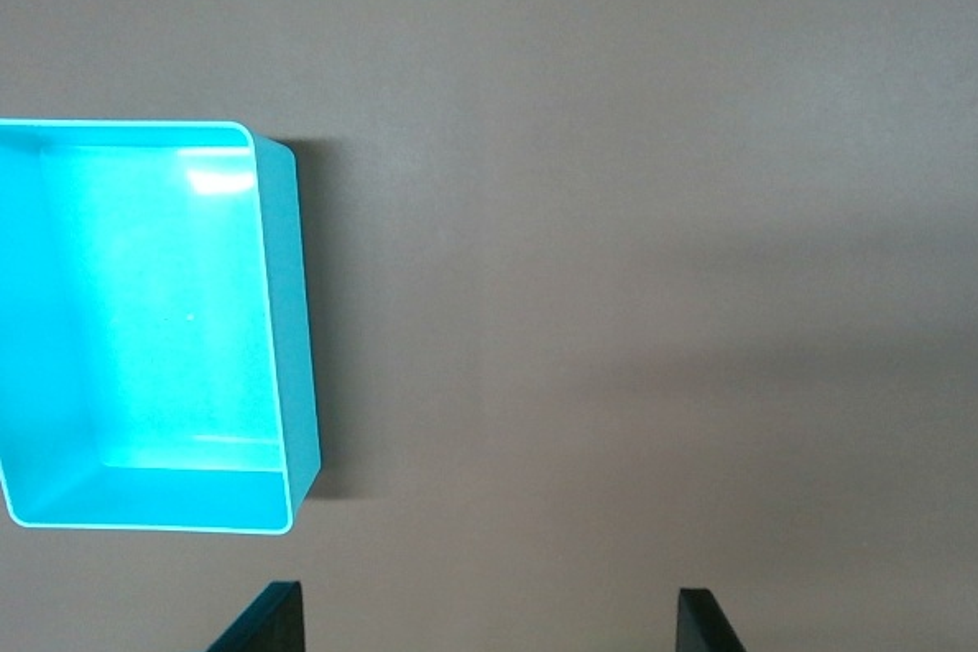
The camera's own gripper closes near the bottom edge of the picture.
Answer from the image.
1. How far are the tips of the gripper jaws from the empty bin at (286, 311) (inches)?
About 16.8 inches.
